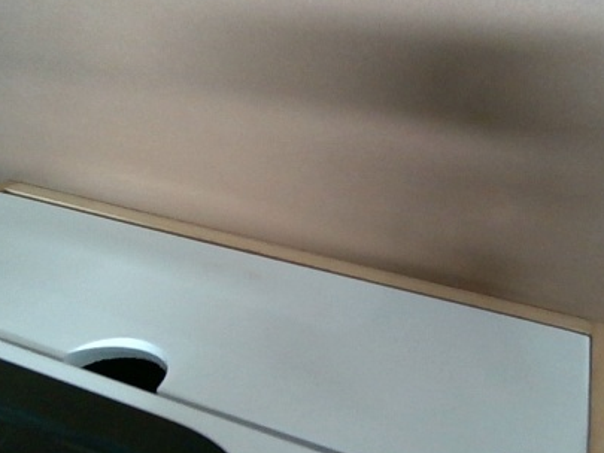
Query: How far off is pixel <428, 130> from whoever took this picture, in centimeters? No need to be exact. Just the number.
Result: 24
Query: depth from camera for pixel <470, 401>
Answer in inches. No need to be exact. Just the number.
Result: 8
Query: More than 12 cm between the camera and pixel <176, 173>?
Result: yep
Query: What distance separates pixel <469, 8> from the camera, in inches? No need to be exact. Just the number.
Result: 8
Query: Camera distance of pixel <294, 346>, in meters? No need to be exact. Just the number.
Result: 0.22
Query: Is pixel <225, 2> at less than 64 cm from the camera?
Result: yep
